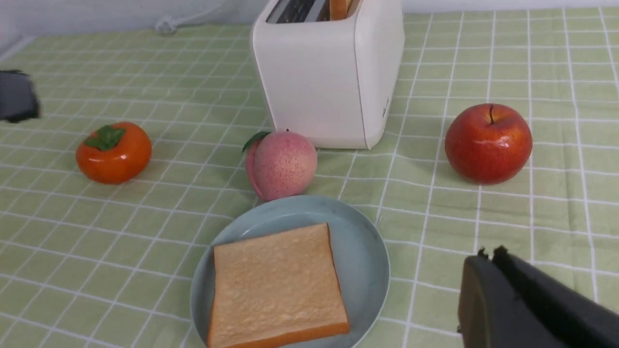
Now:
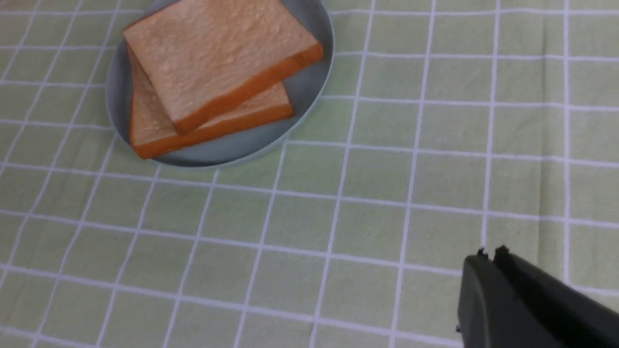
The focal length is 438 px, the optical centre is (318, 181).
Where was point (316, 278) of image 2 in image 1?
out of view
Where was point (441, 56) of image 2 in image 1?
hidden
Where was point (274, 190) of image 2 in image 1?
out of view
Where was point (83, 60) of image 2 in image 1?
[173, 253]
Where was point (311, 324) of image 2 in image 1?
out of view
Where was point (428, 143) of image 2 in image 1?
out of view
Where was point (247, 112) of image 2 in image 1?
[311, 328]
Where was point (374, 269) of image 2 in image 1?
out of view
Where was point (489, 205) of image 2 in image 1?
out of view
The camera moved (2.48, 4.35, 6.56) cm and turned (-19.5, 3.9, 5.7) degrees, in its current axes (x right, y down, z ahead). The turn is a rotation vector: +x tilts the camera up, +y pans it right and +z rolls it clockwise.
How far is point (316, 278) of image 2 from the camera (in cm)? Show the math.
Match in image 1: out of view, so can't triangulate
Depth ≈ 28.6 cm
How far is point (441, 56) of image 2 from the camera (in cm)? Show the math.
Match in image 1: hidden, so can't triangulate
Depth ≈ 33.2 cm
